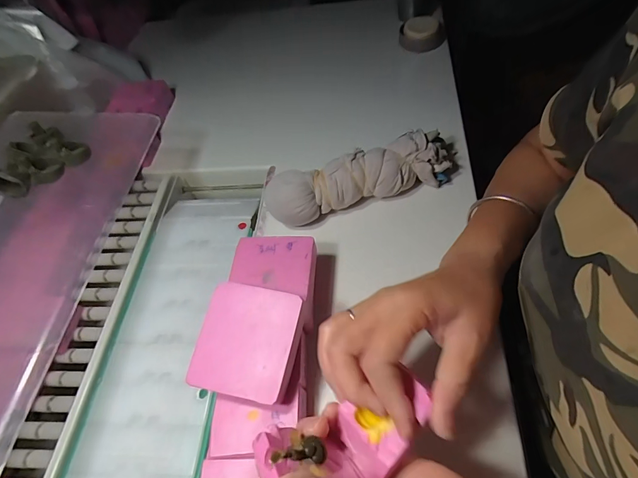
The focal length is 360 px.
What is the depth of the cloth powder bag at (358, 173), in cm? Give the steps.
Opposite edges: (265, 205), (452, 151)
Real span ≈ 22.5 cm
Span in the image = √((452 − 265)² + (205 − 151)²) = 195 px
Distance from the camera = focal length × real span / span in the image = 360 × 22.5 / 195 = 41.5 cm
